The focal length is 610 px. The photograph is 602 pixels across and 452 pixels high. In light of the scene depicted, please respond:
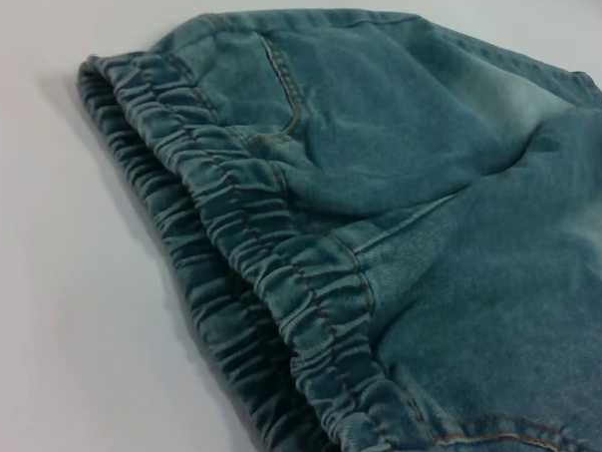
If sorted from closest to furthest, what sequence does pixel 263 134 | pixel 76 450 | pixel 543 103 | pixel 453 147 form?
pixel 76 450
pixel 263 134
pixel 453 147
pixel 543 103

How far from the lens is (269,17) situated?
1.161 feet

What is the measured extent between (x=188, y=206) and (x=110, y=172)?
1.40 inches

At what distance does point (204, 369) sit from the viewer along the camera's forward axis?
0.203 metres

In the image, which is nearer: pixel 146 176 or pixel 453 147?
pixel 146 176

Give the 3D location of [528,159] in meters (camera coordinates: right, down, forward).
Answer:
(0.130, -0.038, 0.350)

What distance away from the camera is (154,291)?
21.3 cm

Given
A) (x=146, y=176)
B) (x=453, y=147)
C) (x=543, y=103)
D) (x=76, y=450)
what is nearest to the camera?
(x=76, y=450)

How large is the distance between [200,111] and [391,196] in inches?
3.79

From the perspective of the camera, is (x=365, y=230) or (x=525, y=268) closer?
(x=365, y=230)

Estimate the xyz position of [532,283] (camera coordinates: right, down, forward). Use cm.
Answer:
(11.7, 2.9, 30.8)

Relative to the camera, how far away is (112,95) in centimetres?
25.4

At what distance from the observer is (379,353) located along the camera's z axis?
23.7 centimetres

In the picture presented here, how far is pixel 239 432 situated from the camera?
195 mm

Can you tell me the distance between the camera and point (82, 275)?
20.4 cm

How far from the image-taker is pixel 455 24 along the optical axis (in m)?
0.511

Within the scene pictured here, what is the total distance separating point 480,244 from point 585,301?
7.4 cm

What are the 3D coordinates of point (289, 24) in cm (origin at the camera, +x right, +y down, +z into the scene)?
(-0.7, -11.9, 36.2)

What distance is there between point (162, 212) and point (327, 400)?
3.54 inches

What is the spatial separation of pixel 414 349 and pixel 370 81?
185 mm

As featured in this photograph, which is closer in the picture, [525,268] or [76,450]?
[76,450]

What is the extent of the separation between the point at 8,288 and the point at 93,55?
4.43 inches

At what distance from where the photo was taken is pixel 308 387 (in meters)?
0.205
